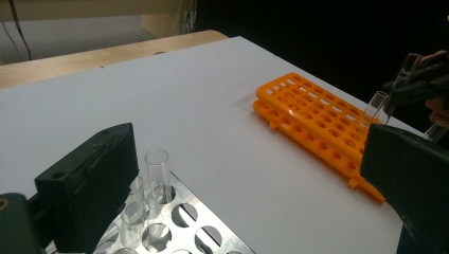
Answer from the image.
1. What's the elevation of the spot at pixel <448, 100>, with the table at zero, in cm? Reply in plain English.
It's 12.5 centimeters up.
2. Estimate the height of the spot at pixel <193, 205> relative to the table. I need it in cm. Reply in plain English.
It's 7.3 centimeters up.
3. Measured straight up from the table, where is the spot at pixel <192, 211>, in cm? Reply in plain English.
It's 7.3 centimeters up.
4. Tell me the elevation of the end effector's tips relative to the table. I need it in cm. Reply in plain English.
The drop is 16.0 centimeters.
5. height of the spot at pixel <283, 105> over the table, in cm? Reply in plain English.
Its height is 4.8 centimeters.
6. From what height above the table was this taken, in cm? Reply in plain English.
The camera is at 23.1 centimeters.
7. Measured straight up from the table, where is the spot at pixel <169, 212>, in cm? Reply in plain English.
Its height is 7.3 centimeters.
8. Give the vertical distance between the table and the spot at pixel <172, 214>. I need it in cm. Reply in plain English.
It's 7.4 centimeters up.
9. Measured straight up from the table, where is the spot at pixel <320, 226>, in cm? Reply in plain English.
It's 0.0 centimeters up.
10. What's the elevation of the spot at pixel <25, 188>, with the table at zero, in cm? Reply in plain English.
Its height is 0.0 centimeters.
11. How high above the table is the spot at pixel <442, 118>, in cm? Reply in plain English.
It's 9.1 centimeters up.
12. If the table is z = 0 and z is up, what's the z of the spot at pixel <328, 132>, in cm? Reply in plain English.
Its height is 4.9 centimeters.
